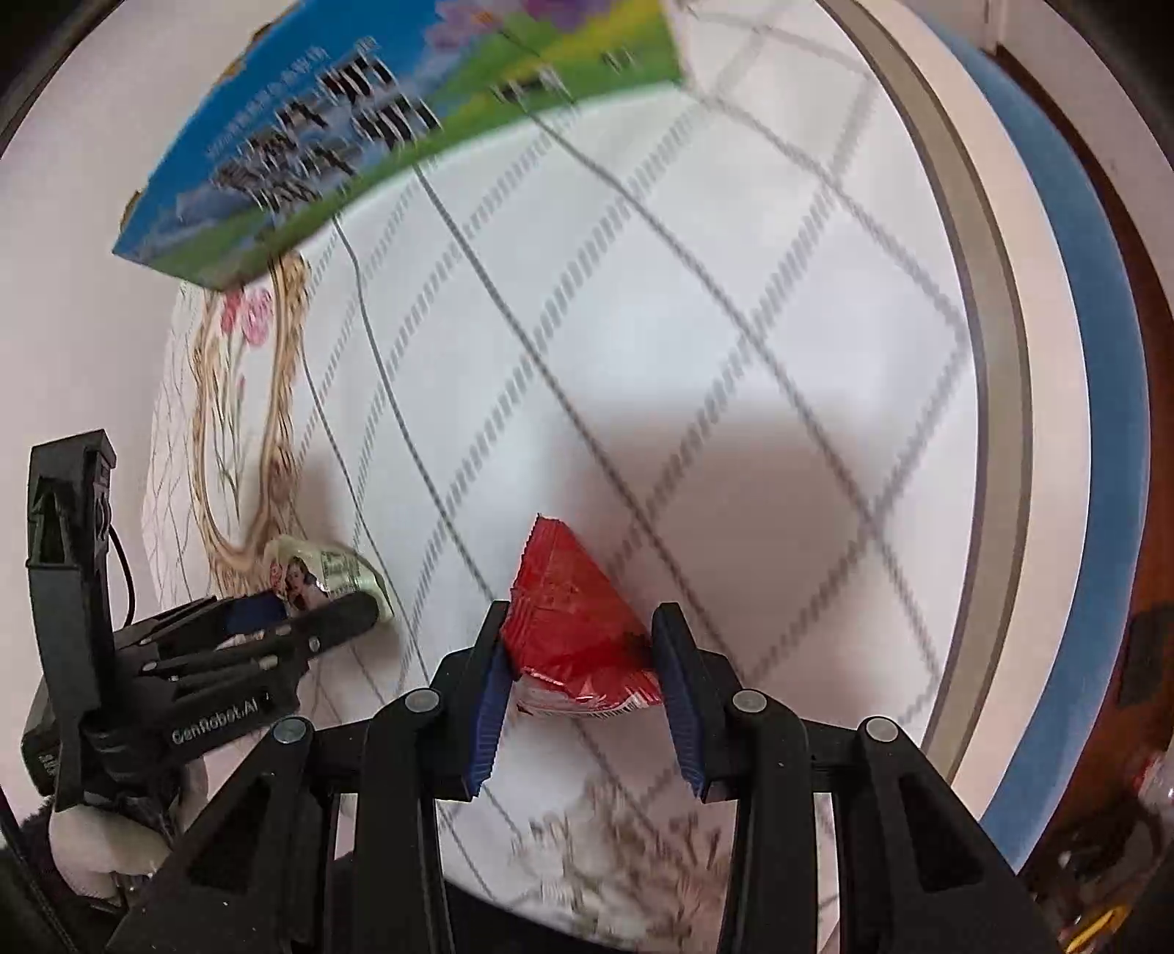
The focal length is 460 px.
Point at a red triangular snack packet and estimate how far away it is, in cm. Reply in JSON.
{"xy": [577, 624], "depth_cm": 10.3}
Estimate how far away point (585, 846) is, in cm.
14.9
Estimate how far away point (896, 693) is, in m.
0.10
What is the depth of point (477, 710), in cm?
7.4
